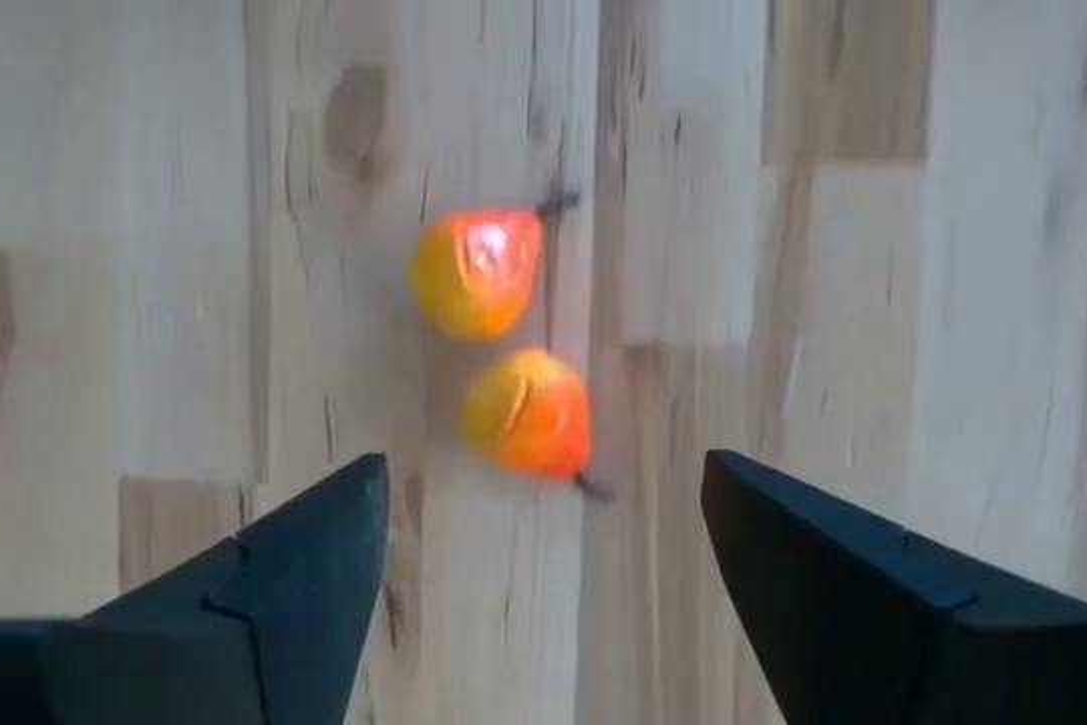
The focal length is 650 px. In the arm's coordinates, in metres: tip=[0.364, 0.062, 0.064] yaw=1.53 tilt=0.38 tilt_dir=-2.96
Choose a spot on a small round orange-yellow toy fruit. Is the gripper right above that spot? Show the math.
Small round orange-yellow toy fruit: pixel (526, 409)
Spot straight below the gripper: (557, 442)
Offset right in the picture: about -0.007 m
Offset up in the picture: about 0.008 m
Picture right, in the arm's axes = (cos(yaw), sin(yaw)) = (cos(1.53), sin(1.53)) = (0.041, 0.999)
Picture up, in the arm's axes = (-sin(yaw), cos(yaw)) = (-0.999, 0.041)
Move = offset right * picture right + offset up * picture up = -0.007 * (0.041, 0.999) + 0.008 * (-0.999, 0.041) = (-0.008, -0.007) m
New position = tip + move = (0.364, 0.062) + (-0.008, -0.007) = (0.356, 0.055) m
Distance to move = sqrt((-0.008)^2 + (-0.007)^2) = 0.011 m
Lined up (within 0.02 m)? 0.011 < 0.02, so yes
